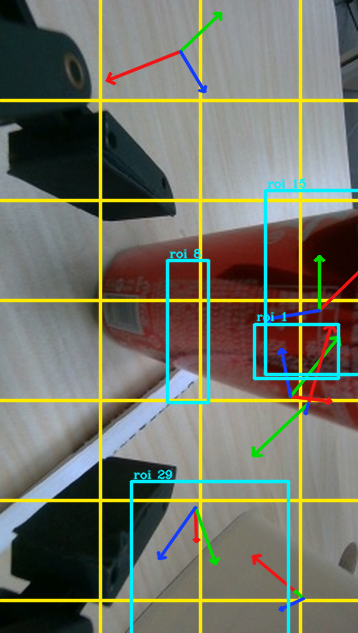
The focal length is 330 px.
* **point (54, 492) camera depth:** 15 centimeters
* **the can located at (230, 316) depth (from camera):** 9 centimeters
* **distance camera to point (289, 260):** 8 centimeters
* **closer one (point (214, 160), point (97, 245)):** Point (97, 245)
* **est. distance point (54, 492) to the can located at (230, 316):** 13 centimeters
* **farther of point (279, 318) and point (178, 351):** Point (178, 351)
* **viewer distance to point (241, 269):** 9 centimeters
